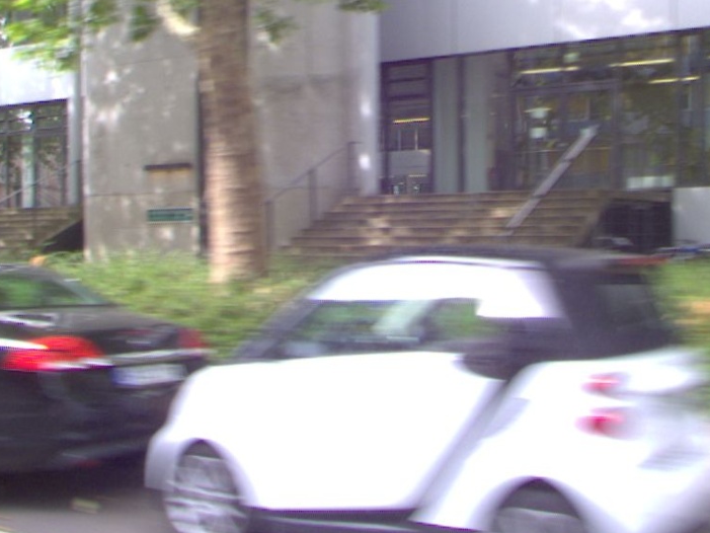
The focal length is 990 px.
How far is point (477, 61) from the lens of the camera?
23412mm

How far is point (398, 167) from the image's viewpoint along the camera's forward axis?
26043 millimetres

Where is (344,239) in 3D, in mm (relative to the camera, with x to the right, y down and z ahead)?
(-154, -471, 17518)

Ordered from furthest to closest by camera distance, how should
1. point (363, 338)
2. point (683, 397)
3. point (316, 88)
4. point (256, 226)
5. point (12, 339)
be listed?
point (316, 88), point (256, 226), point (12, 339), point (363, 338), point (683, 397)

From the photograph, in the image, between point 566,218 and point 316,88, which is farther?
point 316,88

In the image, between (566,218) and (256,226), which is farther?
(566,218)

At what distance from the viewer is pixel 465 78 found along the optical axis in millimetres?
25295

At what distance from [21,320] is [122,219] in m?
15.9

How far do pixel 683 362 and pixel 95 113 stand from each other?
1945 centimetres

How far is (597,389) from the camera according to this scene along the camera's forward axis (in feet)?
13.0

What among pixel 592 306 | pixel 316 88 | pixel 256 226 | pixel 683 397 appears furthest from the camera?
pixel 316 88

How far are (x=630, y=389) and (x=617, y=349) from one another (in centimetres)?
16

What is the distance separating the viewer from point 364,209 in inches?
744

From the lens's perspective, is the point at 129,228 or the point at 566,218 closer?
the point at 566,218

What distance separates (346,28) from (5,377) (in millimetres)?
14954

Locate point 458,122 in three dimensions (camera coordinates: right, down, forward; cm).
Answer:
(252, -335, 2379)

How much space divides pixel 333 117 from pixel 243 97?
955 cm

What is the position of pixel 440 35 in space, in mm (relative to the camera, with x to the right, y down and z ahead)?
(1984, -5129, 22806)

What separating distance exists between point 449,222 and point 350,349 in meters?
12.1

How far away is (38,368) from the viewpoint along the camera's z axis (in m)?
5.74

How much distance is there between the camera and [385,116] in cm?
2385

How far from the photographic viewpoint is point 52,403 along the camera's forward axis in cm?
571

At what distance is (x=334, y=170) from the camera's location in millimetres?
19734
